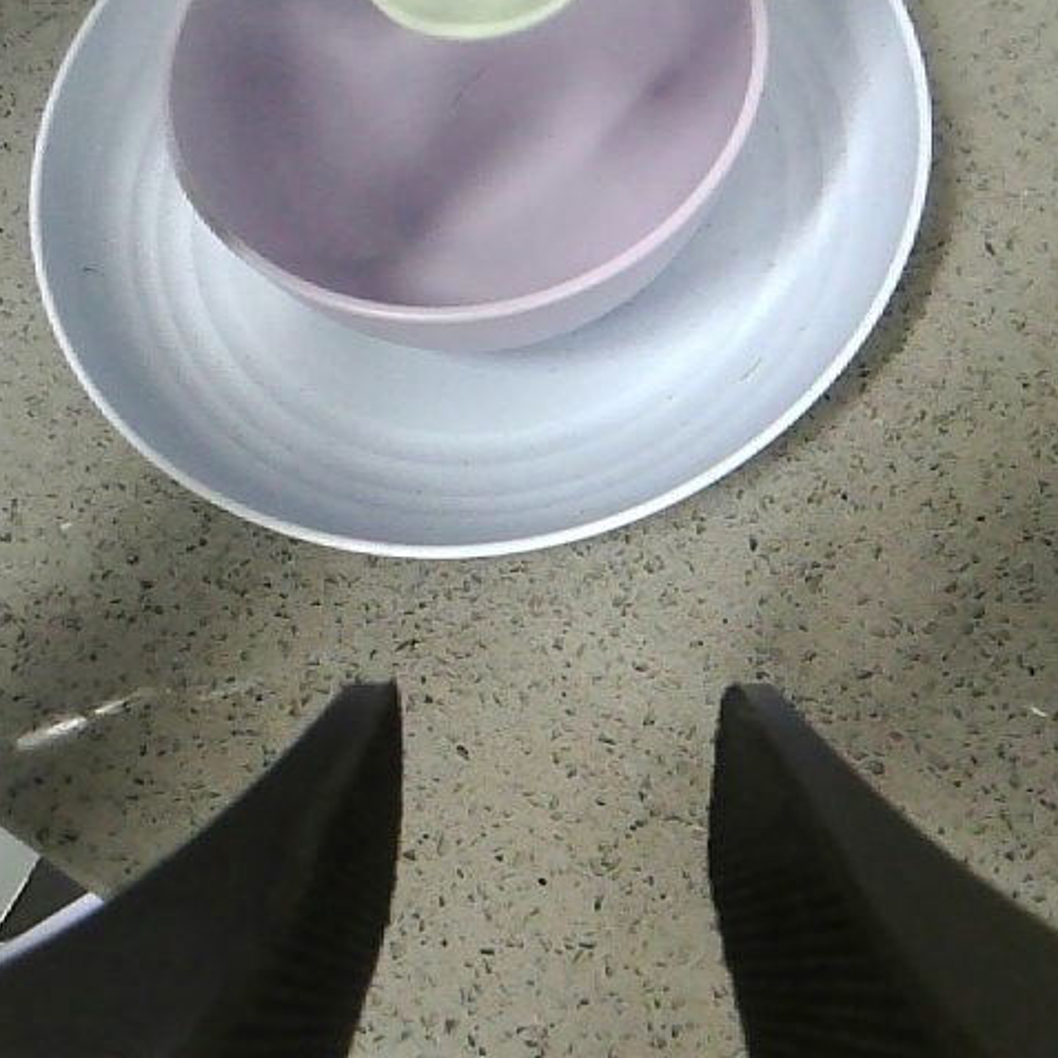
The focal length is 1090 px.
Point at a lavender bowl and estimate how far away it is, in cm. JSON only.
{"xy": [455, 194], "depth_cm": 28.9}
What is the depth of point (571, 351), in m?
0.266
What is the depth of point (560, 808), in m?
0.238
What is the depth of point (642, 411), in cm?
25.5
